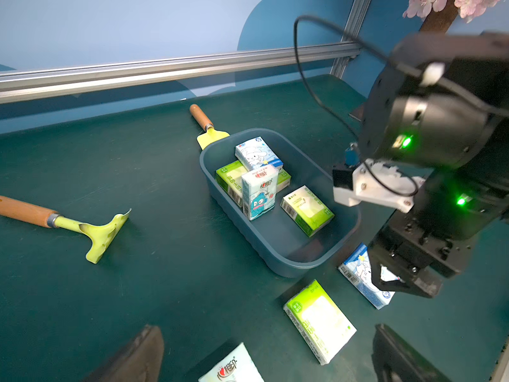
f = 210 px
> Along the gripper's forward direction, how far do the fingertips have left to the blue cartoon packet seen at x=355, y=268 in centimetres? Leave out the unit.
16.7
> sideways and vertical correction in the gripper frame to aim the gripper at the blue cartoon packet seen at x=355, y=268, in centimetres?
right by 12.2, then down by 12.2
